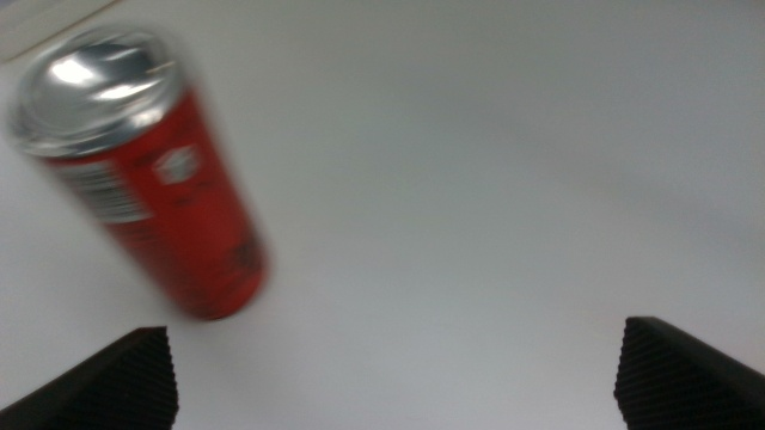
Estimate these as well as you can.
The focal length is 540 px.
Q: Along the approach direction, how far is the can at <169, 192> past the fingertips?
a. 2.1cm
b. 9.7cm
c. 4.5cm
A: b. 9.7cm
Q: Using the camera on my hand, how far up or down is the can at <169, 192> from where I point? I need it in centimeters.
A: 0.9cm up
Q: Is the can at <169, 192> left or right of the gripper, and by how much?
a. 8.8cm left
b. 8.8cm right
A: a. 8.8cm left
